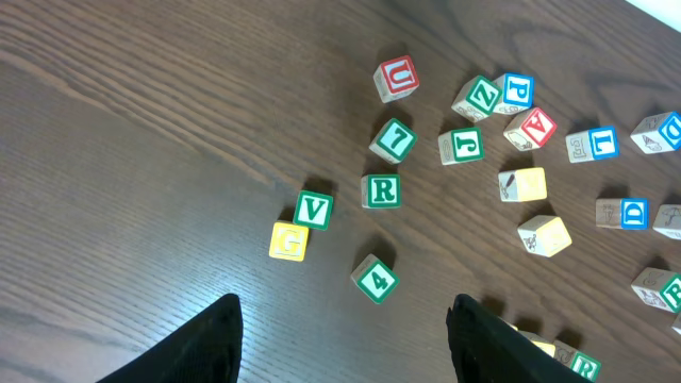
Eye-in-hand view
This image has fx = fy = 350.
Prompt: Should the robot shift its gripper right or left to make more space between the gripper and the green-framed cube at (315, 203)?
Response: right

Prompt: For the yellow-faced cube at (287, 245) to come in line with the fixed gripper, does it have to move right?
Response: Yes

